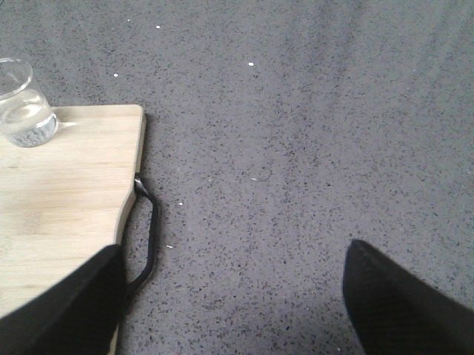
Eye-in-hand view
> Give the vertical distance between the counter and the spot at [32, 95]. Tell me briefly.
Measured up from the counter, the spot at [32, 95] is at 6.5 centimeters.
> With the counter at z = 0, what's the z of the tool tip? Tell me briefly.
The tool tip's height over the counter is 15.5 centimeters.
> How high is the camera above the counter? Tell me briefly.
The camera is 26.8 centimeters above the counter.
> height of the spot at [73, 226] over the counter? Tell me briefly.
Relative to the counter, the height of the spot at [73, 226] is 1.8 centimeters.
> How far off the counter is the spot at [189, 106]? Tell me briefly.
The spot at [189, 106] is 0.0 centimeters above the counter.
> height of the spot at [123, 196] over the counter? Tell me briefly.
Relative to the counter, the height of the spot at [123, 196] is 1.9 centimeters.
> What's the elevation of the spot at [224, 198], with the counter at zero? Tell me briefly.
Relative to the counter, the height of the spot at [224, 198] is 0.0 centimeters.
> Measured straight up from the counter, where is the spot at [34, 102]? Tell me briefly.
Measured up from the counter, the spot at [34, 102] is at 5.8 centimeters.
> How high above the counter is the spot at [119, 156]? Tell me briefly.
Relative to the counter, the height of the spot at [119, 156] is 1.9 centimeters.
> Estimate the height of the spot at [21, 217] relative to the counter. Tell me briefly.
Measured up from the counter, the spot at [21, 217] is at 1.8 centimeters.
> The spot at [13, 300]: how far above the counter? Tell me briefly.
The spot at [13, 300] is 1.8 centimeters above the counter.
